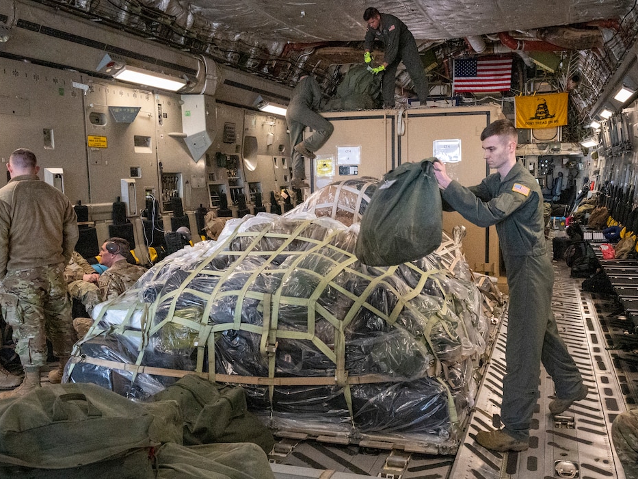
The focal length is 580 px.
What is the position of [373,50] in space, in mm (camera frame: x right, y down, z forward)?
(700, -2420, 7401)

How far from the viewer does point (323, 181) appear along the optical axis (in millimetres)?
7645

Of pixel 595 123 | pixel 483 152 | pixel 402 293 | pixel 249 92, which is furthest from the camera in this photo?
pixel 595 123

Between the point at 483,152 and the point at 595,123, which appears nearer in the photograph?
the point at 483,152

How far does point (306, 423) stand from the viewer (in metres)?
3.90

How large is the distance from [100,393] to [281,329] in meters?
1.68

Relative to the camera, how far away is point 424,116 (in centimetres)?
730

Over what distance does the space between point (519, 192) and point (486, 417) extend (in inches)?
67.1

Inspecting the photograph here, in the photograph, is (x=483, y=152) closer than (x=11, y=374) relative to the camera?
No

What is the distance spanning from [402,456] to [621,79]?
31.0ft

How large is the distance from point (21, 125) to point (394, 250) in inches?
219

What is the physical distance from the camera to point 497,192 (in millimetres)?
3945

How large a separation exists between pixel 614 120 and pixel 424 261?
10319 mm

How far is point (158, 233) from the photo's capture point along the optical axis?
9.37 meters

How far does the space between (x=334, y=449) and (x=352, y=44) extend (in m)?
9.71

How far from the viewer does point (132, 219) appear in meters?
8.79

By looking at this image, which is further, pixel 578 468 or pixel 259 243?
pixel 259 243

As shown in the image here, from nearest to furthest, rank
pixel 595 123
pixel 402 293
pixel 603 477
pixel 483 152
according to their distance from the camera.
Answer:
pixel 603 477
pixel 402 293
pixel 483 152
pixel 595 123

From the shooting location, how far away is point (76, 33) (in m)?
7.45

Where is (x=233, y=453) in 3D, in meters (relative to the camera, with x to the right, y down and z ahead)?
(-0.35, 0.88, 2.38)

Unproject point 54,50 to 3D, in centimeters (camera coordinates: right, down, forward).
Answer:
(-331, -236, 722)

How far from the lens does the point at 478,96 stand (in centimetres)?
1829

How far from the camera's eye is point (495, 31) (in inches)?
404
